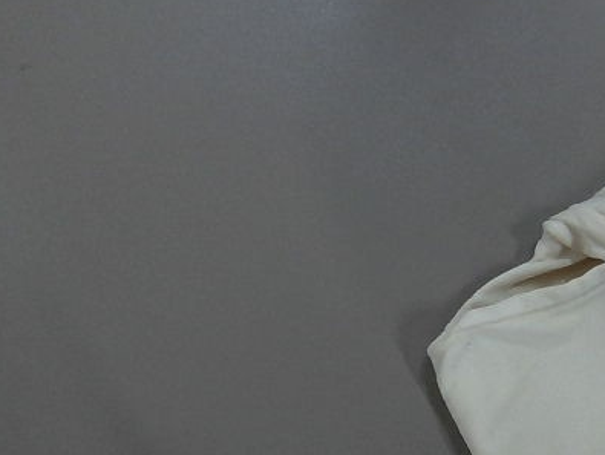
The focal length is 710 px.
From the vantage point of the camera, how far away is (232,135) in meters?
0.289

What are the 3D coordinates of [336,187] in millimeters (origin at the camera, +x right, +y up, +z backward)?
(13, 16, -281)

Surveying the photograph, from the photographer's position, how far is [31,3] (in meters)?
0.308

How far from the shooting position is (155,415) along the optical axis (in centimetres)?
25.3

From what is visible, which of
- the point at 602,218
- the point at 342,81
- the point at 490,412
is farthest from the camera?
the point at 342,81

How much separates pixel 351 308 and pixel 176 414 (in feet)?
0.242

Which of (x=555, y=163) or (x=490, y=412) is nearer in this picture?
(x=490, y=412)

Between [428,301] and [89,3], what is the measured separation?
185mm

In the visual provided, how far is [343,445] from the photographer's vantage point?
24.9cm

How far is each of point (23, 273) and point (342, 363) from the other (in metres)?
0.122

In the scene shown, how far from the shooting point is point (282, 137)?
0.946 ft

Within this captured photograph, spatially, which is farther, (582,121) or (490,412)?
(582,121)

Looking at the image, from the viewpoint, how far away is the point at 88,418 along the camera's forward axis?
0.831 ft

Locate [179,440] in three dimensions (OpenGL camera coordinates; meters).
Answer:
(-0.043, -0.075, -0.250)

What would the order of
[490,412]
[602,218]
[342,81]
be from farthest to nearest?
[342,81], [602,218], [490,412]

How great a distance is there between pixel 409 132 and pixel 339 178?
35mm

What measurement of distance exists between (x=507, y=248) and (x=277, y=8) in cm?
13.8

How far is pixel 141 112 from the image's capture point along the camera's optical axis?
29.2 centimetres

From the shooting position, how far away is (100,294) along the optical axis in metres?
0.268

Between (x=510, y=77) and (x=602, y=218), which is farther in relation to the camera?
(x=510, y=77)

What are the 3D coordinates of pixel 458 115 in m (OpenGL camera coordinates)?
(0.064, 0.046, -0.291)

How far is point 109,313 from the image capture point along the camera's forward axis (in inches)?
10.45

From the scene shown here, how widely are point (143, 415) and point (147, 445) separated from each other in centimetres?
1.0
